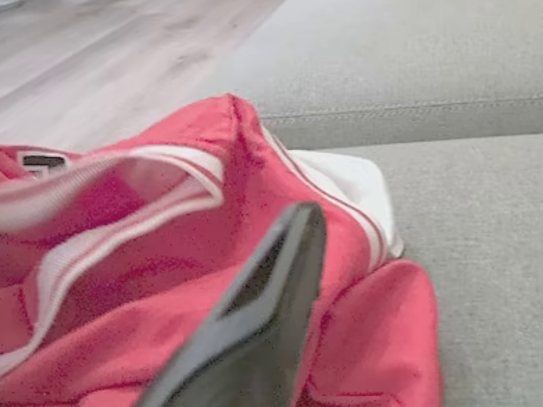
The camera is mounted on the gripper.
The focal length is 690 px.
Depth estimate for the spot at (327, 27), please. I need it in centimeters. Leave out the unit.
84.4
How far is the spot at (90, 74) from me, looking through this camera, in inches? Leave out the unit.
87.8
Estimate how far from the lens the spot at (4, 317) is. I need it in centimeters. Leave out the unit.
27.7
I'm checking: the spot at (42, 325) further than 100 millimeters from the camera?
yes
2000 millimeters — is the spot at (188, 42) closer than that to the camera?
no
